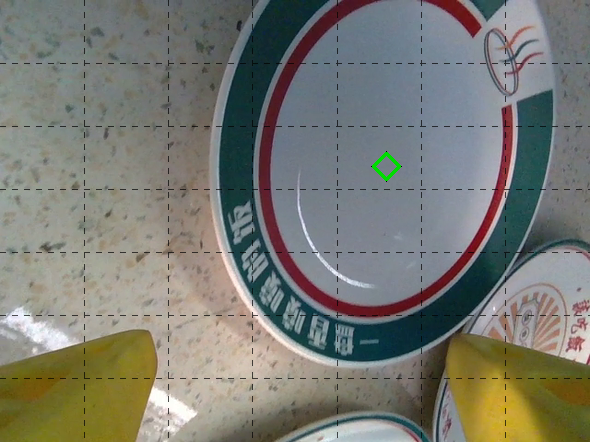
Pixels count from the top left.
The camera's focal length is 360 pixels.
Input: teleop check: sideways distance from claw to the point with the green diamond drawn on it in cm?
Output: right 3.8 centimetres
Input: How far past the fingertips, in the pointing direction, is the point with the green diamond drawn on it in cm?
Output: approx. 8.8 centimetres
